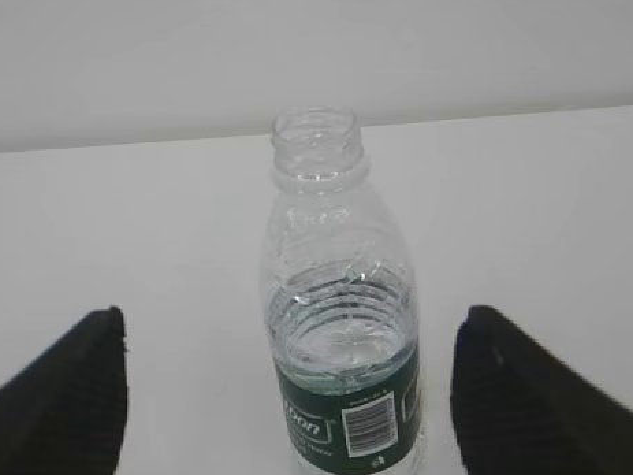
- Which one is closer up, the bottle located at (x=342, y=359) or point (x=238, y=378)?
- The bottle located at (x=342, y=359).
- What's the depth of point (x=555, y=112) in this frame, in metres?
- Approximately 0.519 metres.
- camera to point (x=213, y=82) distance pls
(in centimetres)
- Approximately 52.9 centimetres.
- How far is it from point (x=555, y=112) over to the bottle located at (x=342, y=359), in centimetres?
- Approximately 35.4 centimetres.
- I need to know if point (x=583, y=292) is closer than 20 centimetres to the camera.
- No.
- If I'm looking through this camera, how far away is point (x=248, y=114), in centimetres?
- Approximately 54.8 centimetres.
